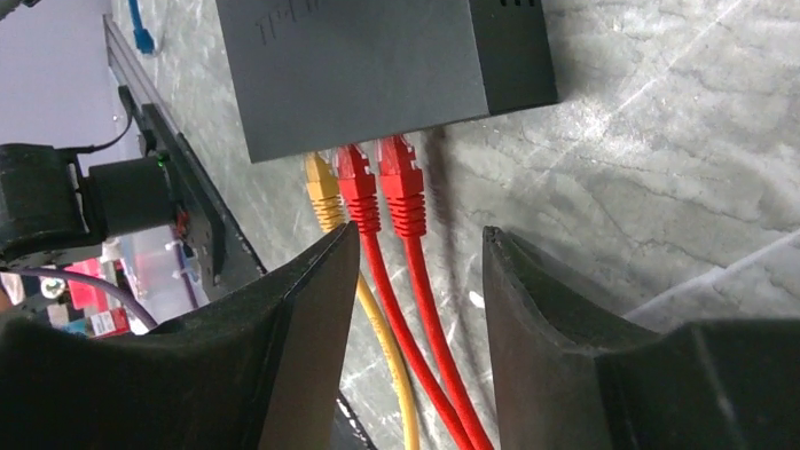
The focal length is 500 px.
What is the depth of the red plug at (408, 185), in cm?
17.1
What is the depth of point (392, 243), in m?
0.199
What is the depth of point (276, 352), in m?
0.072
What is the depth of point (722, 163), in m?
0.098
